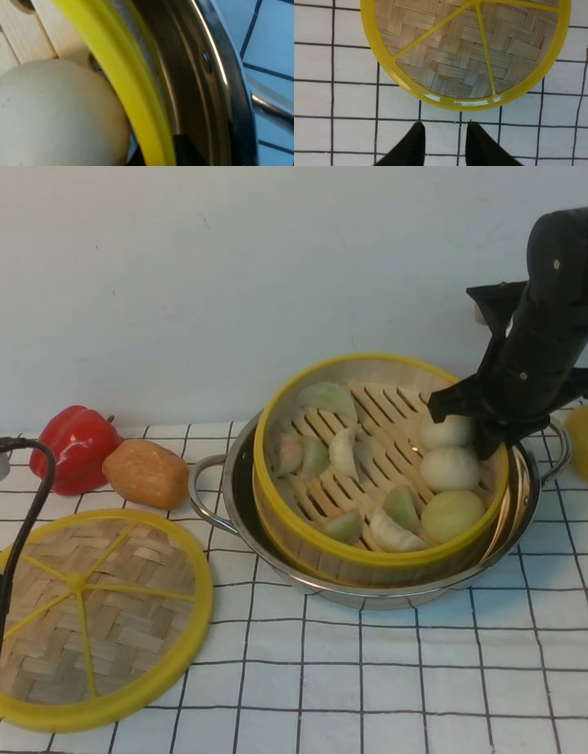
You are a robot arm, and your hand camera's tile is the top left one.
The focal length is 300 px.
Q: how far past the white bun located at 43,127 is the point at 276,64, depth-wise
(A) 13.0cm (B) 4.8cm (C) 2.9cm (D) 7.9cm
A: (D)
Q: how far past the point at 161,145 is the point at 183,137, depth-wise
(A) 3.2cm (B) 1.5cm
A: (A)
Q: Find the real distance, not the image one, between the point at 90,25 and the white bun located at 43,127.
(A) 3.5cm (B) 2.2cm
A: (A)
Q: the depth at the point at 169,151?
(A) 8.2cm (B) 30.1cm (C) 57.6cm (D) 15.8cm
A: (A)
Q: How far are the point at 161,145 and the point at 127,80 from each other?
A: 2.1cm
